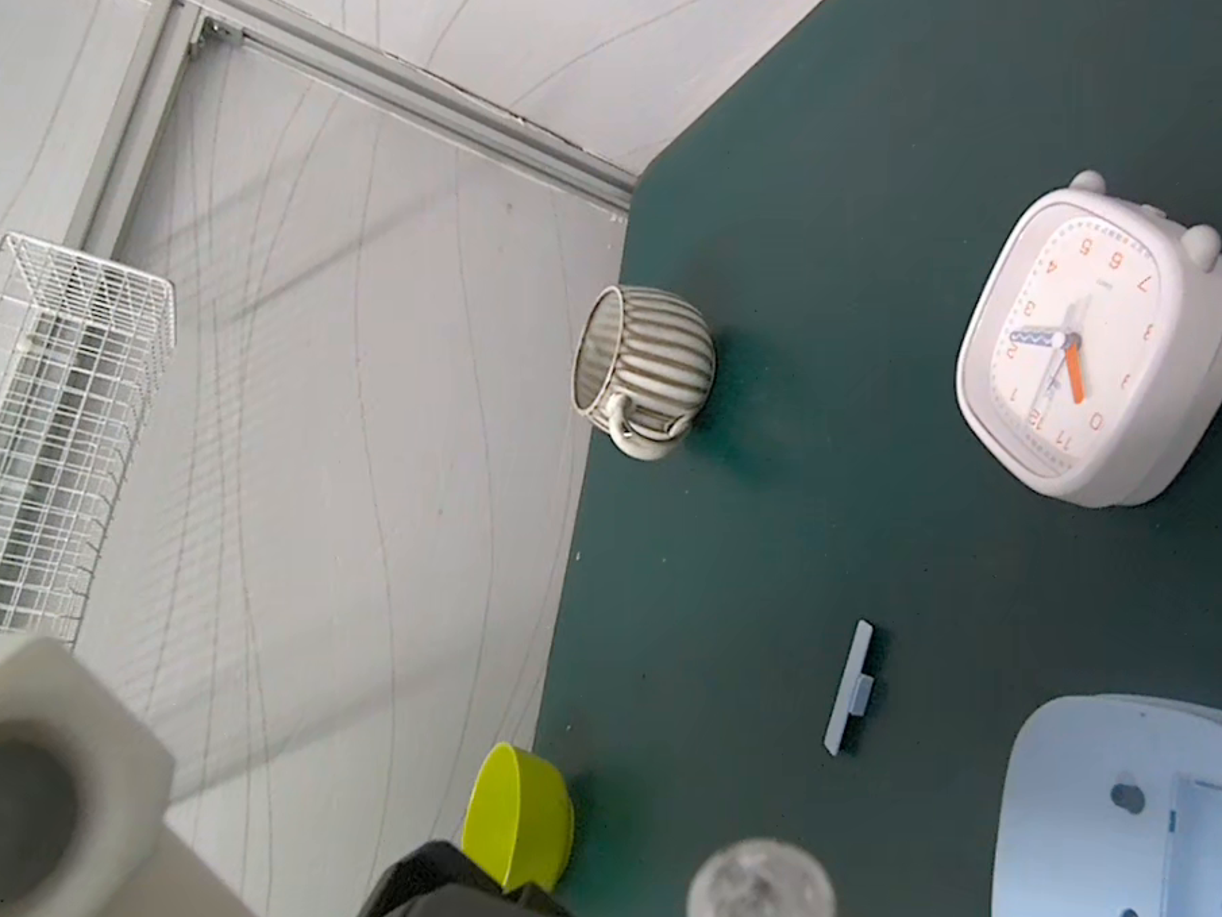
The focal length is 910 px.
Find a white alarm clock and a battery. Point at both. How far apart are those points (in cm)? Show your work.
White alarm clock: pixel (1117, 312), depth ≈ 29.4 cm
Battery: pixel (758, 886), depth ≈ 8.4 cm
Gap across the image ≈ 14.7 cm
Depth gap = 29.4 - 8.4 = 21.0 cm
Straight-line distance = √(gap across the image² + depth gap²) = √(14.7² + 21.0²) = 25.6 cm
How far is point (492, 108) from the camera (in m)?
0.815
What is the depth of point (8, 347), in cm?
63.4
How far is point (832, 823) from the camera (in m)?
0.405
